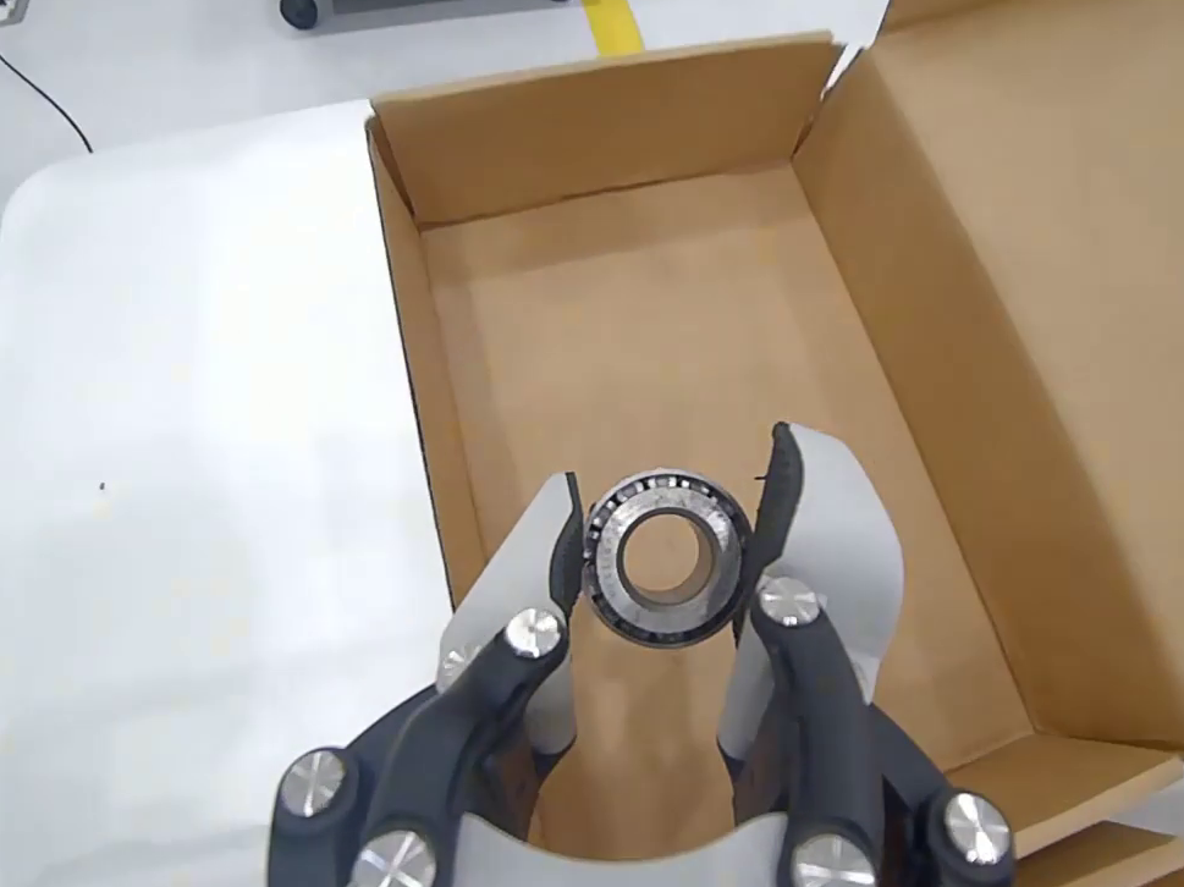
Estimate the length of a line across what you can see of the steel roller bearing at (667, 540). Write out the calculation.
Actual size ≈ 3.6 cm
Endpoints: (667, 469), (667, 646)
Apparent size = 646 − 469 = 177 px
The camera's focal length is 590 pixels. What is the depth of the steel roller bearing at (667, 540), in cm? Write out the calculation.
Depth = focal length × actual size ÷ apparent size = 590 × 3.6 ÷ 177 = 12.0 cm
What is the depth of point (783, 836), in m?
0.060
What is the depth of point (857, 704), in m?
0.073
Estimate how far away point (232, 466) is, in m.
0.252
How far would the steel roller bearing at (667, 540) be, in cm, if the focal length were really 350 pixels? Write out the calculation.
Depth = focal length × actual size ÷ apparent size = 350 × 3.6 ÷ 177 = 7.1 cm
